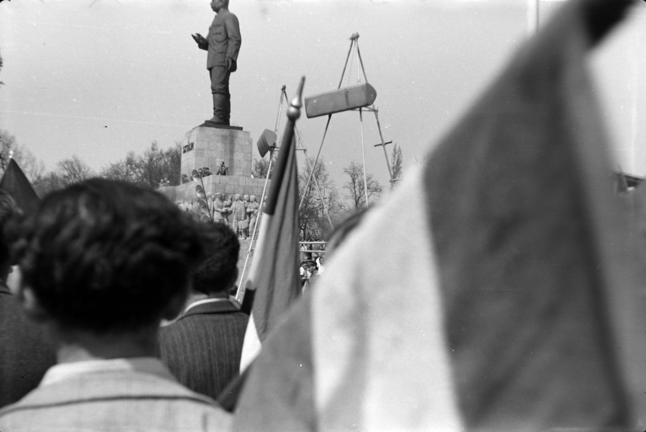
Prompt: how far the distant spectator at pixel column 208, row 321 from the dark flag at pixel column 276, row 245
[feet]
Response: About 1.3 ft

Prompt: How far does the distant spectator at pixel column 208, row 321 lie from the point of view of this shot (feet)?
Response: About 11.3 ft

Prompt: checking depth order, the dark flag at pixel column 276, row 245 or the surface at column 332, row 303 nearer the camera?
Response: The surface at column 332, row 303

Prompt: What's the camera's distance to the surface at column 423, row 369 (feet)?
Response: About 8.5 ft

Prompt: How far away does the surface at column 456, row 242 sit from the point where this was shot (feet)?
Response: About 8.4 ft

